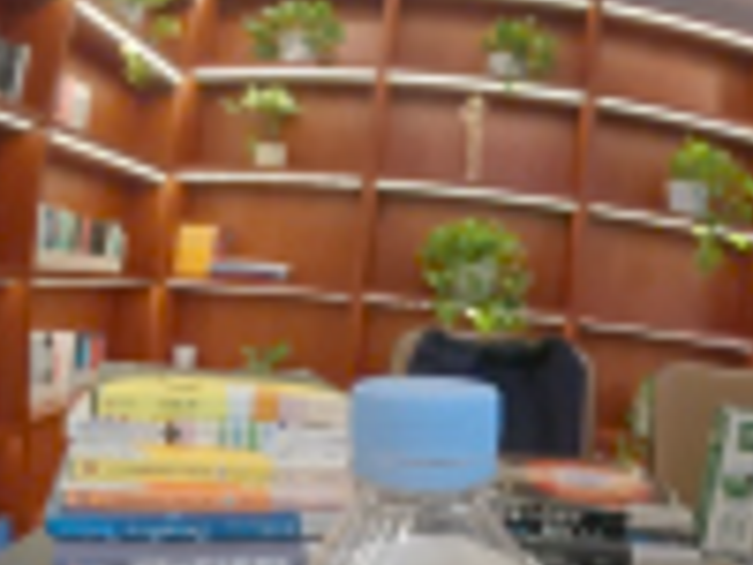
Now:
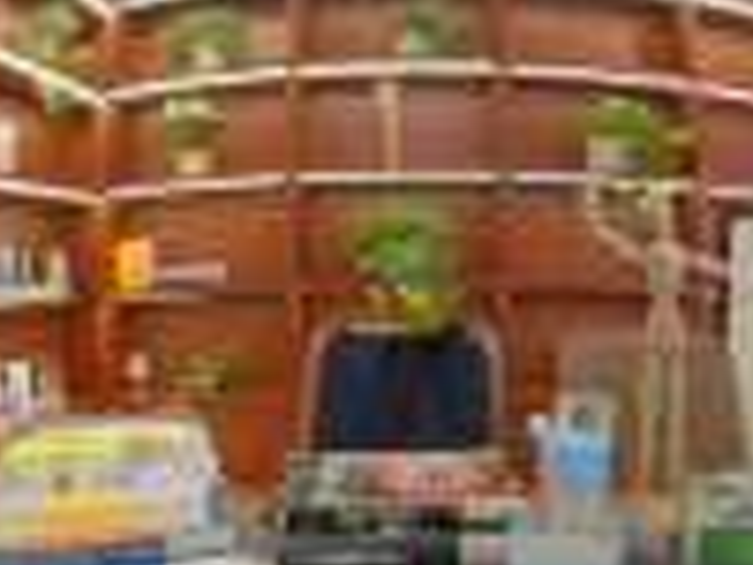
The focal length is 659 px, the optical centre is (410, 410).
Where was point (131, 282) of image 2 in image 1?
[190, 268]
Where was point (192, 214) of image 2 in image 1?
[260, 207]
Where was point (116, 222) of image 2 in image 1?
[181, 204]
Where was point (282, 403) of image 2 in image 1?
hidden
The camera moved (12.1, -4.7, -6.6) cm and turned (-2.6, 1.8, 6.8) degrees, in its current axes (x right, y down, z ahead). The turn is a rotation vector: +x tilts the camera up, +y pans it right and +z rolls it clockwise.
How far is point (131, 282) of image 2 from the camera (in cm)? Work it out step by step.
Same point in image 1: (190, 268)
Lens distortion: too large to triangulate
Estimated depth ~ 256.3 cm
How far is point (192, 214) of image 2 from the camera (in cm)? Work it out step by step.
Same point in image 1: (260, 207)
Lens distortion: too large to triangulate
Estimated depth ~ 261.9 cm
